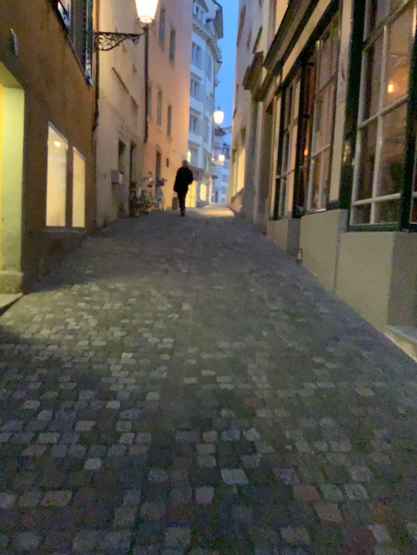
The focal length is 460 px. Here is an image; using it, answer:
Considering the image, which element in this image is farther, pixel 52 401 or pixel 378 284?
pixel 378 284

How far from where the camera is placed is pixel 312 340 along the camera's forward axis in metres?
3.35

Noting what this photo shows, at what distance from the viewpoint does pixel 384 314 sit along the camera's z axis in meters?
3.53

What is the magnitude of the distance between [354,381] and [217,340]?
3.44 ft

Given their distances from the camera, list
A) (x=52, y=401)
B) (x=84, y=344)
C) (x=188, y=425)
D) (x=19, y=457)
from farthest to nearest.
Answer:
(x=84, y=344)
(x=52, y=401)
(x=188, y=425)
(x=19, y=457)

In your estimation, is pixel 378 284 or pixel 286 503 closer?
pixel 286 503

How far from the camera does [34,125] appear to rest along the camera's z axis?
4.73m

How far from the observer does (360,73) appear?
446 cm

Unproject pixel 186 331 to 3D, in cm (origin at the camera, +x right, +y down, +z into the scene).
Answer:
(-16, 46, 354)

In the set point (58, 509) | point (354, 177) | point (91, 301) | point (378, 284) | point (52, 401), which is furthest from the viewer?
point (354, 177)

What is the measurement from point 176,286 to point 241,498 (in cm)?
330

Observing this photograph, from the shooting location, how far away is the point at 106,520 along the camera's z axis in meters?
1.59

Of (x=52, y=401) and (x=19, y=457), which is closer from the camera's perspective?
(x=19, y=457)

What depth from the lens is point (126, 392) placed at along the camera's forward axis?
2.50m

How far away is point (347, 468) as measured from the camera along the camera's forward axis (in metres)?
1.90

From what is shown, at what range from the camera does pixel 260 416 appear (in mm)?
2295

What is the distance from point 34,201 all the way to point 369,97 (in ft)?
11.4

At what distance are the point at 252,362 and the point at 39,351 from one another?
1385 millimetres

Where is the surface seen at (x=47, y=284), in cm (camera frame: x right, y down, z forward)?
(-169, 13, 489)

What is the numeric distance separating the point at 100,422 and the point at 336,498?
1103mm

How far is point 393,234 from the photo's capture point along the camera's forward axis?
3.50 meters

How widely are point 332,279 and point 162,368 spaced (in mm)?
2478

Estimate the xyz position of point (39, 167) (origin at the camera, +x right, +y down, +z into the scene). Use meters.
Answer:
(-1.77, -1.10, 4.87)
